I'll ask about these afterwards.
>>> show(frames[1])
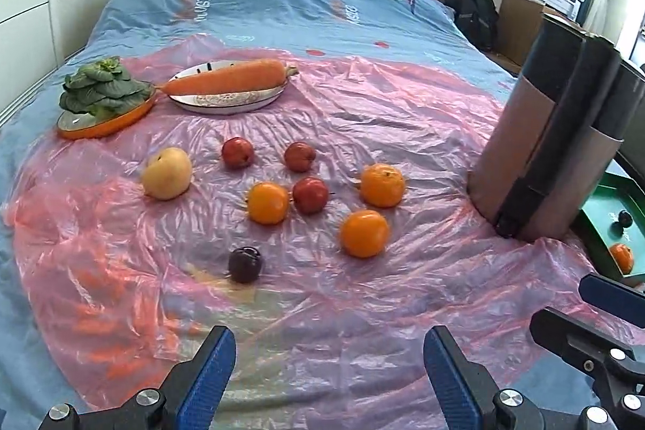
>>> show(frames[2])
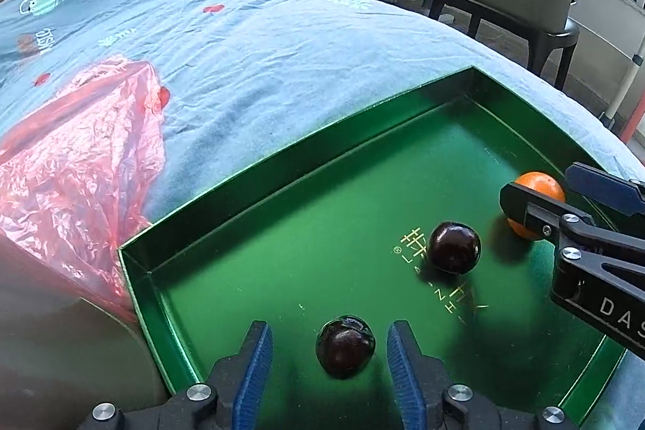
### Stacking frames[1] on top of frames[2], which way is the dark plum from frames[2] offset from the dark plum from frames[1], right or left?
right

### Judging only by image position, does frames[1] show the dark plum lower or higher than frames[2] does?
higher

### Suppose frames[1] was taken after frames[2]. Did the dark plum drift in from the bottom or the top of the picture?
the bottom

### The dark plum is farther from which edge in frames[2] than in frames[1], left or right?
left

